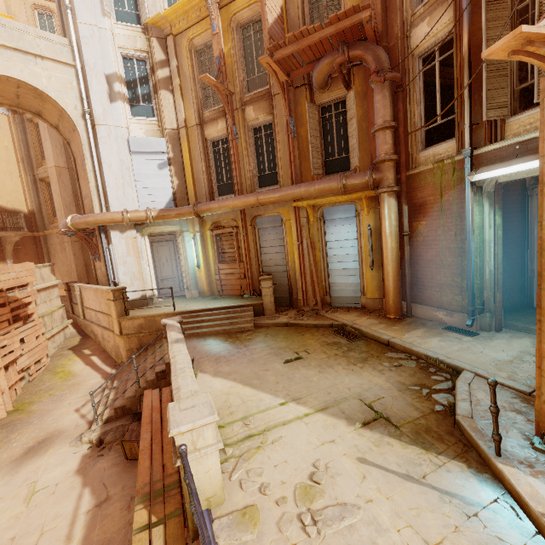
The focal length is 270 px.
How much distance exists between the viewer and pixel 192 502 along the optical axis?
3.06m

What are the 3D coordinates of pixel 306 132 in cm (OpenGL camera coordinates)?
(127, 530, -1030)

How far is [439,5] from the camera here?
275 inches

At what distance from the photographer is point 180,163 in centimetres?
1282

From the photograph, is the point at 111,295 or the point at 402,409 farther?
the point at 111,295

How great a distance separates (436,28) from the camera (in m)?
7.15

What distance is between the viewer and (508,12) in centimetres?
584

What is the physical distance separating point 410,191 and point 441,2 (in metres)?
4.60

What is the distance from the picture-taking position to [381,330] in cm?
791

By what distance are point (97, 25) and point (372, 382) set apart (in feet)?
53.6

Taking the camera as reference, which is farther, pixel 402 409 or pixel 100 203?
pixel 100 203

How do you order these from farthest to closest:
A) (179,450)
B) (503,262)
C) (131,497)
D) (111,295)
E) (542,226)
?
(111,295)
(503,262)
(131,497)
(542,226)
(179,450)

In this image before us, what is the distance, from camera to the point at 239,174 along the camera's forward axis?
11562 mm

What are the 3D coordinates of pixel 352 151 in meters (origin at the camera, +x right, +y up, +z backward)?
(2.84, 4.32, -9.70)

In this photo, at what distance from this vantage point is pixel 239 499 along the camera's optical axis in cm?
339

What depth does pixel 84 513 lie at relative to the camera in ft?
18.3

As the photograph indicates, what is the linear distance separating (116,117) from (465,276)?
1430cm

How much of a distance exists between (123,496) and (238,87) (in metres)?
13.7

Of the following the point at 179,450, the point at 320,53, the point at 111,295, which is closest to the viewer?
the point at 179,450

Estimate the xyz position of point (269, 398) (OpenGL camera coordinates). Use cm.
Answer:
(-6, -253, -548)

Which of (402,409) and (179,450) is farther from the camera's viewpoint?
(402,409)

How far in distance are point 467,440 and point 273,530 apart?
2956mm

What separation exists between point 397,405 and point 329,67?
959 centimetres
